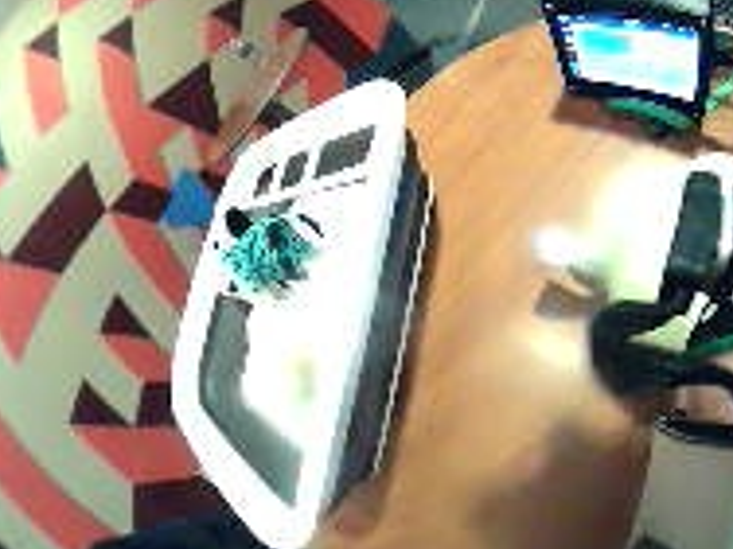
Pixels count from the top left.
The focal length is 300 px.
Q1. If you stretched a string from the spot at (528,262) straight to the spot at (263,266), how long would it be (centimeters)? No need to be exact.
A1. 25

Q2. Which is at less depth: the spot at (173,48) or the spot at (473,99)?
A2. spot at (473,99)

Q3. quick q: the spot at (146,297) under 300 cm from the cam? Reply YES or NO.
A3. YES

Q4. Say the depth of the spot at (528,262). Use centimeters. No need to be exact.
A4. 22

